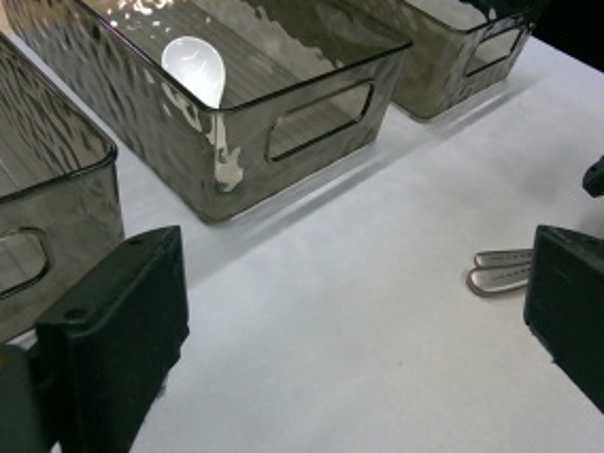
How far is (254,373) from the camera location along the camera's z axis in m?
0.206

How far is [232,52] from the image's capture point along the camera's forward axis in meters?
0.378

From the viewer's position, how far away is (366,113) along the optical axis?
0.293m

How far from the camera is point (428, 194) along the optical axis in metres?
0.305

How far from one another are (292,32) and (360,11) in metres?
0.070

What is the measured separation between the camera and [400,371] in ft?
0.714

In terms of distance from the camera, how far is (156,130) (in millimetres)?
246

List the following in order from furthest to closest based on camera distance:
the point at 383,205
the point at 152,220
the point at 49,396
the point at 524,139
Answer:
the point at 524,139, the point at 383,205, the point at 152,220, the point at 49,396

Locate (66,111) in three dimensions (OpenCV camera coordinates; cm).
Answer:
(-9.7, -4.8, 19.3)

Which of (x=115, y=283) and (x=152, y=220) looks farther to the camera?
(x=152, y=220)

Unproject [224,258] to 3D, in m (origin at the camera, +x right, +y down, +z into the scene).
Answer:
(-0.040, 0.017, 0.245)

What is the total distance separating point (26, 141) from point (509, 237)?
29.8 cm

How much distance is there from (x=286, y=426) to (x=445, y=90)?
0.267 m

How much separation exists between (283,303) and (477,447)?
10.9cm

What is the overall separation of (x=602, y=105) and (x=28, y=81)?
48.0cm

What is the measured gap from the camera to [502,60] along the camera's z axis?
39.0cm

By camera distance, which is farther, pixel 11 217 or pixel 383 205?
pixel 383 205

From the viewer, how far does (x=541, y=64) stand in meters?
0.473

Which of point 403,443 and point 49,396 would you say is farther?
point 403,443

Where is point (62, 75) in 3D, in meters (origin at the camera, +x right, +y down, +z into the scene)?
(-0.160, -0.101, 0.312)

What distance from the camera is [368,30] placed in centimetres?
29.9

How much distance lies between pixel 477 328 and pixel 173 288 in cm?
19.5

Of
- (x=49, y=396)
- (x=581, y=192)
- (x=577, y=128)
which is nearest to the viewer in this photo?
(x=49, y=396)
